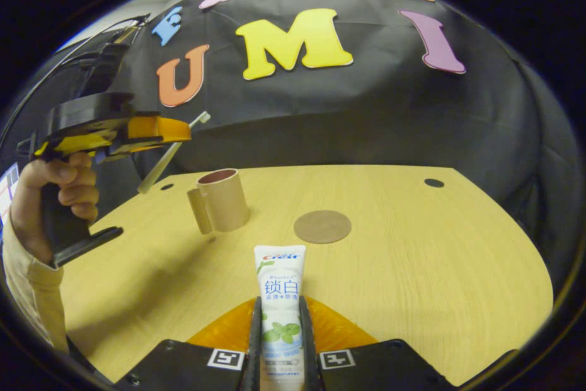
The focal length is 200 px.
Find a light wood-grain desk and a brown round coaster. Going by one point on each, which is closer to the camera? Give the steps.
Light wood-grain desk: at (414, 275), depth ≈ 19.8 cm
Brown round coaster: at (322, 227), depth ≈ 32.0 cm
Depths: 19.8 < 32.0
Answer: light wood-grain desk
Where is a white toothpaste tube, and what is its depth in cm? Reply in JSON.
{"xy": [281, 306], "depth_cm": 12.3}
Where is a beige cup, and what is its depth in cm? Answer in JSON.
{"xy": [224, 200], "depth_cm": 31.7}
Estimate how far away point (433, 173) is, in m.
0.450
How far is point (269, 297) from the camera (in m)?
0.132
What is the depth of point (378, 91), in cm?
41.3
